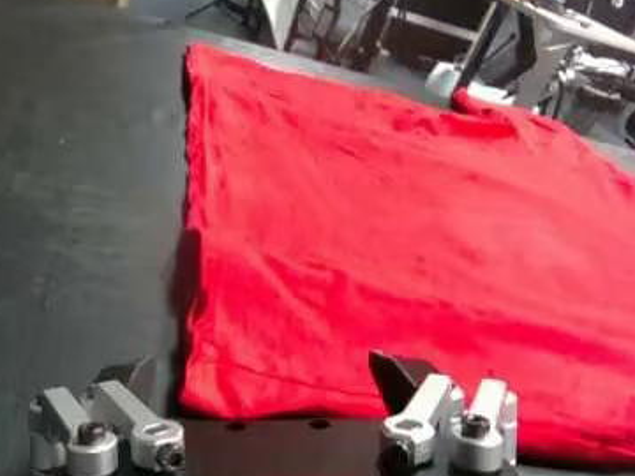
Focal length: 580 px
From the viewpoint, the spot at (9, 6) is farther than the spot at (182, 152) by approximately 97 mm.
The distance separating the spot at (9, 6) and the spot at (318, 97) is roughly 290 mm.
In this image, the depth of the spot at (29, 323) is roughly 228 mm.
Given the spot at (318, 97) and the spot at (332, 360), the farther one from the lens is the spot at (318, 97).
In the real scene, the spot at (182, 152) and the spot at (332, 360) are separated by 191 mm, point to point.
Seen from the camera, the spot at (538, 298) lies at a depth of 391 mm.
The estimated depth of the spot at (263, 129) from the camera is 443 mm.
